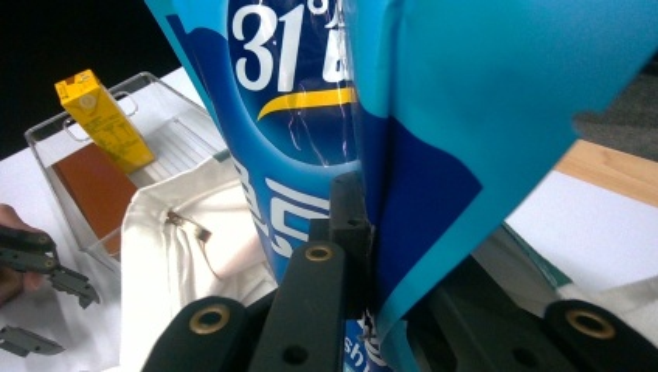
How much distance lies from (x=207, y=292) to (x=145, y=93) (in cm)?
38.9

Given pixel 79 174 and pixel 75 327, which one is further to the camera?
pixel 79 174

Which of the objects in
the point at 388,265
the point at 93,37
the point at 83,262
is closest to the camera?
the point at 388,265

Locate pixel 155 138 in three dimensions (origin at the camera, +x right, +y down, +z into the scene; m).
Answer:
(-0.240, -0.065, 0.468)

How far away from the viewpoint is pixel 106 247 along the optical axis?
25.4 centimetres

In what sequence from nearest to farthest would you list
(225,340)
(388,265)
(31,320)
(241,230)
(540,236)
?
(225,340), (388,265), (241,230), (540,236), (31,320)

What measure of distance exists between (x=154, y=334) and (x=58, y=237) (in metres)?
0.27

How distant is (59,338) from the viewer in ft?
0.94

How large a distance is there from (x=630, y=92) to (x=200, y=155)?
1599 millimetres

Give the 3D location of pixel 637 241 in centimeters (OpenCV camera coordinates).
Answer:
(23.4, 4.2, 25.4)

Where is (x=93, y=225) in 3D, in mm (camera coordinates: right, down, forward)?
(-197, 34, 282)

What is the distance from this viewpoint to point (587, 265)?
0.25 meters

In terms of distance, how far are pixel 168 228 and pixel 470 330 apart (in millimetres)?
239

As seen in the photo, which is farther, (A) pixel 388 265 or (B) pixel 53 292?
(B) pixel 53 292

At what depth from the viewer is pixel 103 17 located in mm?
913

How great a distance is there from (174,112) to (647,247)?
1.830 feet

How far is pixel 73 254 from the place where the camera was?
0.35 m

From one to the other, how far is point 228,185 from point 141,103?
361 millimetres

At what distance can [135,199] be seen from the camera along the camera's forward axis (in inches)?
9.10

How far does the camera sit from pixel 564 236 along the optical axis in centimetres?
26.8

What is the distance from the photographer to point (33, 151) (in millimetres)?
362

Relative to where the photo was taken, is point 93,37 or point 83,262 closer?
point 83,262

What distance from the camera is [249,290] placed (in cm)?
27.2
